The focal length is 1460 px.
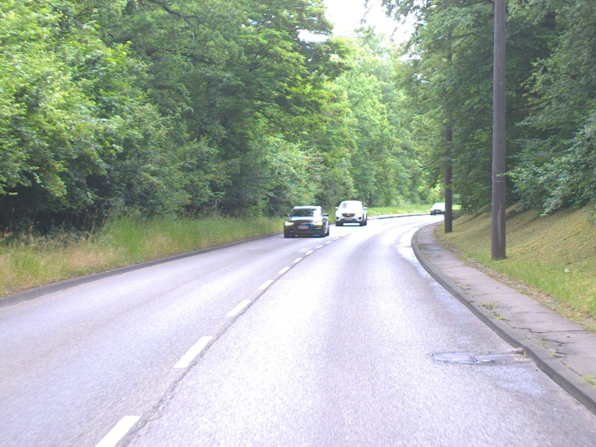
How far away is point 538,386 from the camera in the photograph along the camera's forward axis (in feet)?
40.7

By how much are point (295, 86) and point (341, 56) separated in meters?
5.67

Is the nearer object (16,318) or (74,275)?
(16,318)

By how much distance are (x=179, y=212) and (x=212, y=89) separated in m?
11.8

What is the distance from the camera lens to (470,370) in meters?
13.7

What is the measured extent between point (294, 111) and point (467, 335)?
186 ft

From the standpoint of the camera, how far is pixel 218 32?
49.0 metres

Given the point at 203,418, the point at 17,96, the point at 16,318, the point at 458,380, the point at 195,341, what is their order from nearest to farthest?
the point at 203,418
the point at 458,380
the point at 195,341
the point at 16,318
the point at 17,96

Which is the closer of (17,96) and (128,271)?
(17,96)

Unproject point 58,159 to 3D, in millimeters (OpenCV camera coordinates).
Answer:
(-4534, -1202, 27723)

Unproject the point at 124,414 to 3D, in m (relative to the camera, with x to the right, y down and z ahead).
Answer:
(-1.25, 1.36, 10.49)

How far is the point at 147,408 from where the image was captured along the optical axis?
1080 cm

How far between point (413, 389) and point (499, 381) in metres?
1.01

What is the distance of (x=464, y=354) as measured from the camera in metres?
14.9

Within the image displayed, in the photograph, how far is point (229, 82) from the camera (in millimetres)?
65253

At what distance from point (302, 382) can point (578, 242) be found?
2002 cm

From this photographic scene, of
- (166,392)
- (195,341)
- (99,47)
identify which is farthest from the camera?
(99,47)

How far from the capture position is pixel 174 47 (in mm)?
49268

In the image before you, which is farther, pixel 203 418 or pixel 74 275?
pixel 74 275

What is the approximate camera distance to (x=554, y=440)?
9.62m

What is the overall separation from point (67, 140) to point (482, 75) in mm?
22515

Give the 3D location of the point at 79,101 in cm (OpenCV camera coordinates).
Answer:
(-424, -234, 2836)

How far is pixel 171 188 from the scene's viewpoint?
150ft
